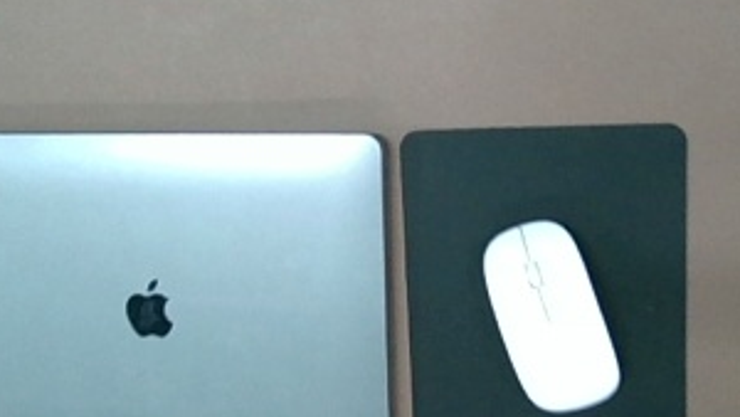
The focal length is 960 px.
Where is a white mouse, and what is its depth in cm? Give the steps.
Location: (541, 289)
Opposite edges: (518, 225), (579, 407)
Size in the image = √((579 - 518)² + (407 - 225)²) = 192 px
Real size ≈ 11.0 cm
Depth = focal length · real size / size in the image = 960 · 11.0 / 192 = 55.0 cm
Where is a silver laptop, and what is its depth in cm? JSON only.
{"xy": [151, 299], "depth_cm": 59.0}
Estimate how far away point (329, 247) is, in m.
0.565
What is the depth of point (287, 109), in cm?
56.5
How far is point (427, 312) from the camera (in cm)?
57.5
